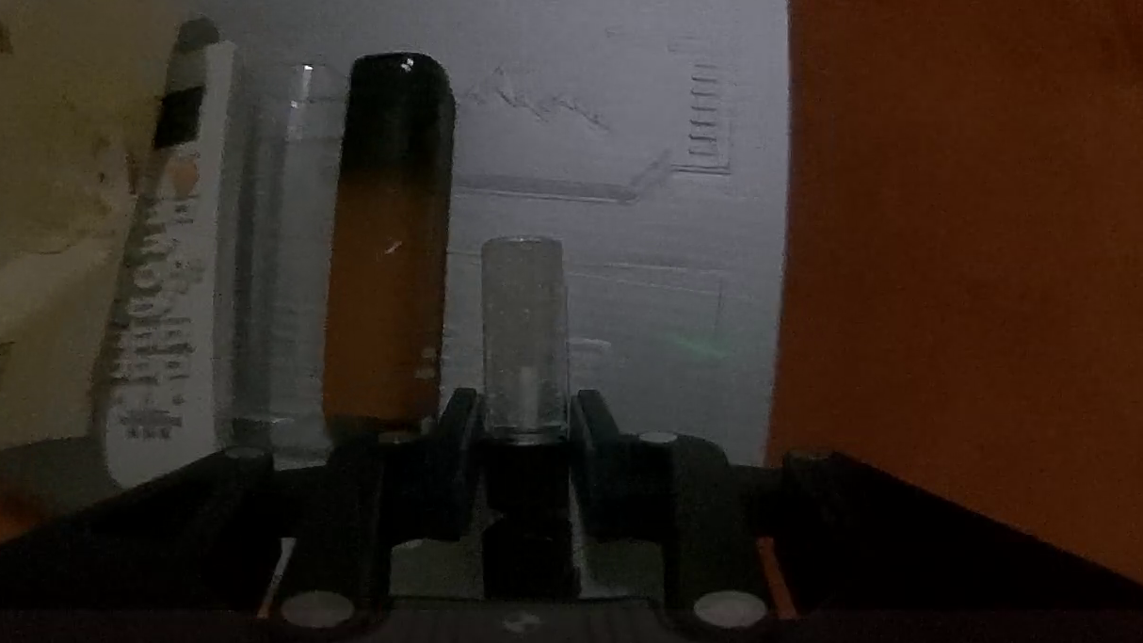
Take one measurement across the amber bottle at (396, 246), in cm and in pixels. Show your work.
Physical size ≈ 3.0 cm
Endpoints: (331, 243), (446, 249)
Size in pixels = √((446 − 331)² + (249 − 243)²) = 115 px
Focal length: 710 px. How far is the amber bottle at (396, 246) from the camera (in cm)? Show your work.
Distance from the camera = focal length × physical size / size in pixels = 710 × 3.0 / 115 = 18.5 cm
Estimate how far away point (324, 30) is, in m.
0.208
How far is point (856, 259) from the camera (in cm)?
20.7
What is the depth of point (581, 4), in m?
0.199
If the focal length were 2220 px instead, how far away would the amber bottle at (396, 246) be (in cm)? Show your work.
Distance from the camera = focal length × physical size / size in pixels = 2220 × 3.0 / 115 = 57.9 cm
